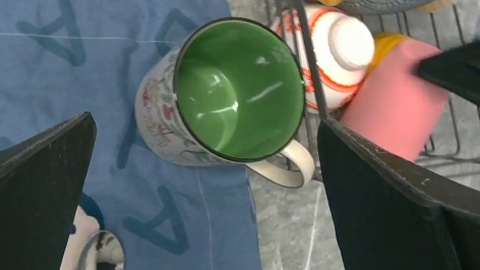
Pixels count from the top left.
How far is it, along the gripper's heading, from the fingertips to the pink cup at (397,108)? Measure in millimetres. The pink cup at (397,108): 117 mm.
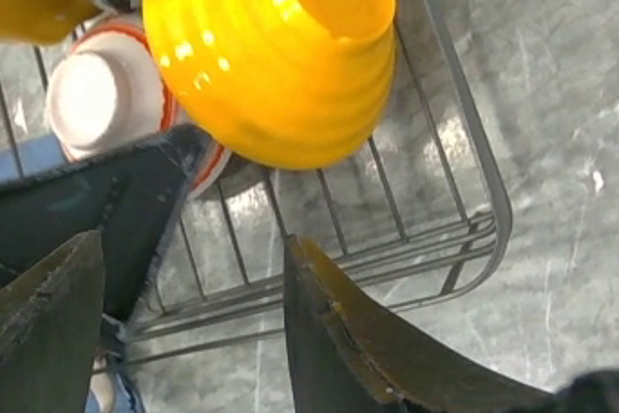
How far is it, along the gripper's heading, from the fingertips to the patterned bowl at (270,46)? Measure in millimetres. The patterned bowl at (270,46): 126 mm.
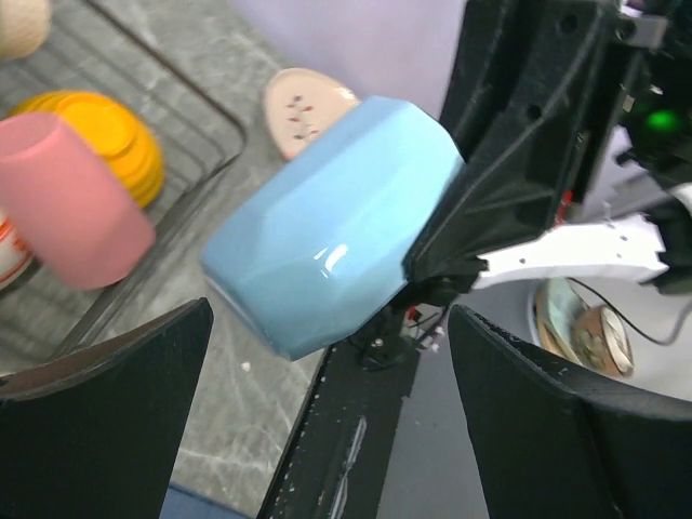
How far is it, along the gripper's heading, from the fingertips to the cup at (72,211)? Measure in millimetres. The cup at (72,211): 110 mm.
